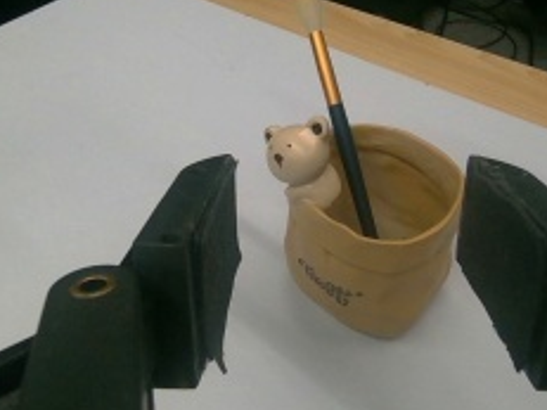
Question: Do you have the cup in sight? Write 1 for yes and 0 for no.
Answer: 1

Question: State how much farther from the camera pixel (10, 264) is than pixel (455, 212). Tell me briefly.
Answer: Something like 11.1 cm.

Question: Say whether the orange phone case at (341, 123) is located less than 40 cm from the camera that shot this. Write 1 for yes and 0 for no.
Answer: This image doesn't seem to have an orange phone case in it.

